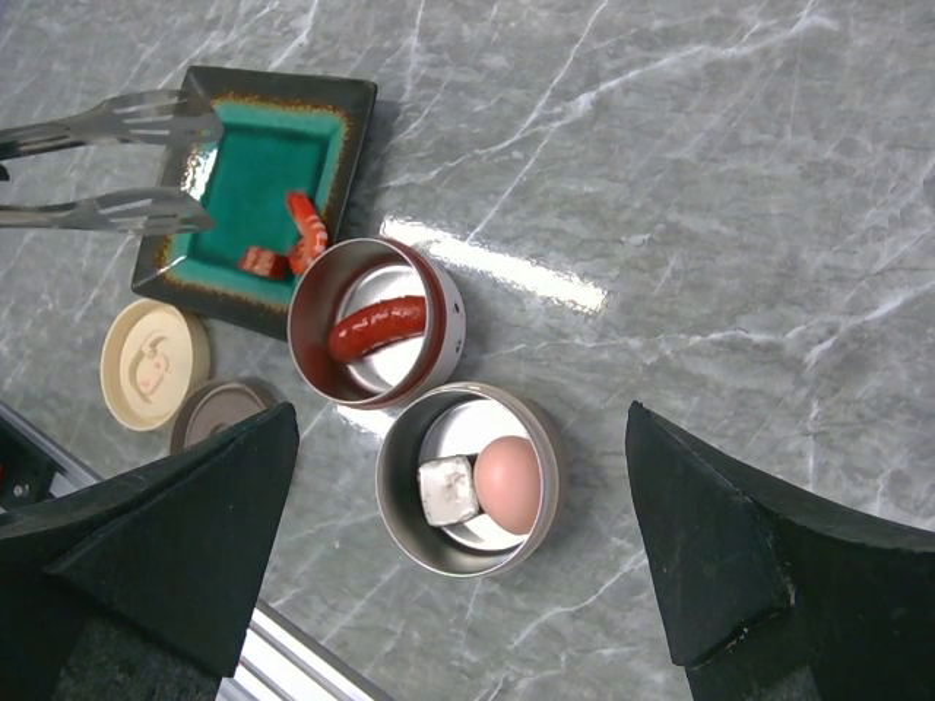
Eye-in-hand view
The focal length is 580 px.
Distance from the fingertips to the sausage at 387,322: 24.7 cm.
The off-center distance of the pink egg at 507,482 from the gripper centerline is 2.2 cm to the right.
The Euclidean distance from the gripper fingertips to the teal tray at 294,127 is 40.1 cm.
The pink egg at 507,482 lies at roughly 33.5 cm from the camera.
